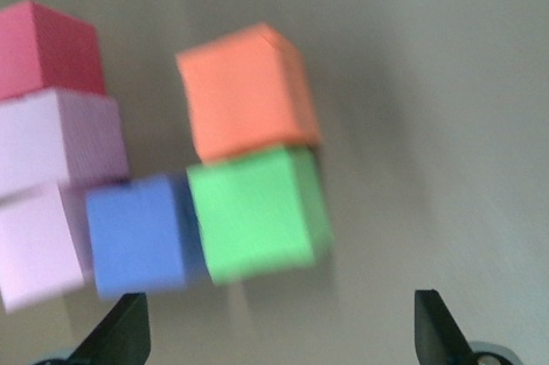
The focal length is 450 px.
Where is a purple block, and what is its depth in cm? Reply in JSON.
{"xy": [37, 231], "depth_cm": 26.6}
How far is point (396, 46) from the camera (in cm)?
29.3
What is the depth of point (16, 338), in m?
0.347
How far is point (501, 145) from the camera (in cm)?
27.5
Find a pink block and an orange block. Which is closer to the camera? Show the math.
Pink block: at (50, 137), depth ≈ 27.3 cm
Orange block: at (245, 78), depth ≈ 24.6 cm
Compare the depths: 24.6 < 27.3
Closer: orange block
